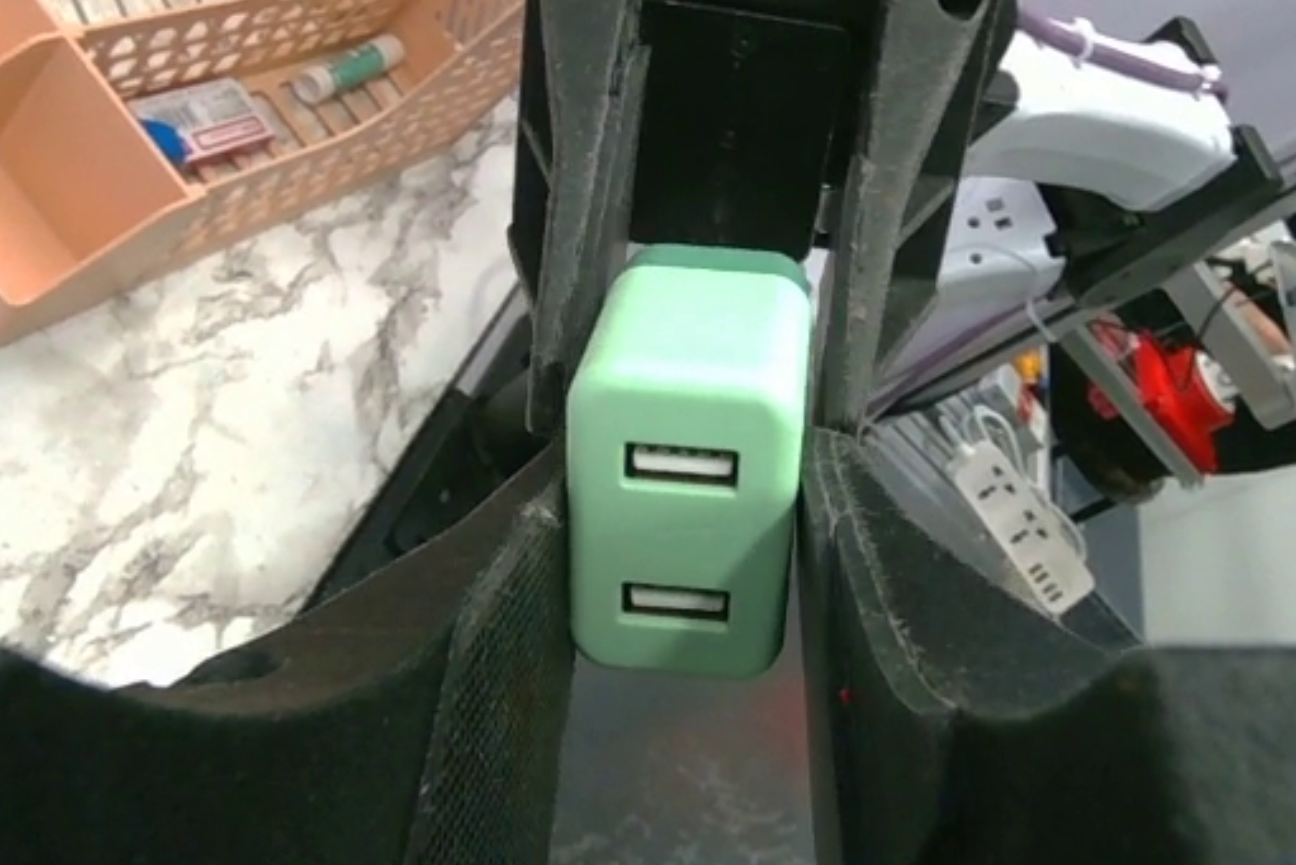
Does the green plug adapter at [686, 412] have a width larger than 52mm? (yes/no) no
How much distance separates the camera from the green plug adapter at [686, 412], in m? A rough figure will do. 0.12
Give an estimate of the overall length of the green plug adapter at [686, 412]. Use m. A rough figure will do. 0.05
